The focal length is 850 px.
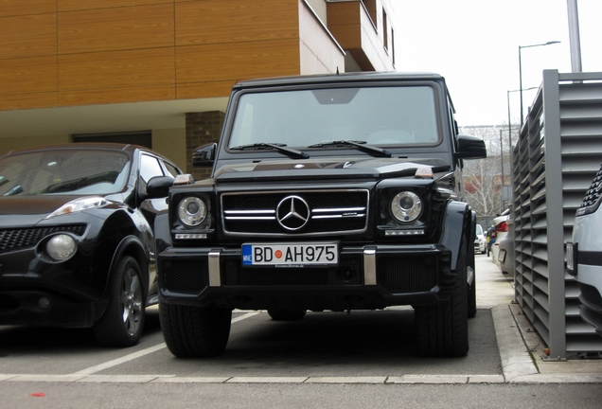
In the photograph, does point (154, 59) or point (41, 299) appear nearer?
point (41, 299)

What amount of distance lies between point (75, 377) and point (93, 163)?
270 cm

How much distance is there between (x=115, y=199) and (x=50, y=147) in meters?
1.18

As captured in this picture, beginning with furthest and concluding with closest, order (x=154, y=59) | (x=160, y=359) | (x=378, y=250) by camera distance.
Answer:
(x=154, y=59) > (x=160, y=359) > (x=378, y=250)

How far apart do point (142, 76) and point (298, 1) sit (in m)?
3.49

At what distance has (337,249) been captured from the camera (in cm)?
523

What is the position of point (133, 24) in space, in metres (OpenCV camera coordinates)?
(-3.43, -3.70, 17.39)

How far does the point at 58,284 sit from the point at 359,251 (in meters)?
2.42

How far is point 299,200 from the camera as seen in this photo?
17.7 feet

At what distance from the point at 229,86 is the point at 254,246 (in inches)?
462

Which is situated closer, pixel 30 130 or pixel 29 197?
pixel 29 197

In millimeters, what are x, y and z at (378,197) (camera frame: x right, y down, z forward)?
(482, -44, 5297)

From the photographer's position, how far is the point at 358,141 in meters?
6.45

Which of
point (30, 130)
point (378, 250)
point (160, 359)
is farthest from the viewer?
point (30, 130)

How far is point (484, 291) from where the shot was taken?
12992mm

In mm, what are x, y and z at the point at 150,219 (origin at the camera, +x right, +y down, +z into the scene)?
(-1380, 134, 7746)

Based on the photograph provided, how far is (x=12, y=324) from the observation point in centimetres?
651

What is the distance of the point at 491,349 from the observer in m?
6.28

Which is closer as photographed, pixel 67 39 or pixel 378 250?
pixel 378 250

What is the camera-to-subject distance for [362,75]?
6.91m

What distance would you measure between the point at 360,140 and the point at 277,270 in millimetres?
1552

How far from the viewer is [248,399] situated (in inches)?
181

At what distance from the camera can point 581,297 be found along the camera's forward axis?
4.44 metres
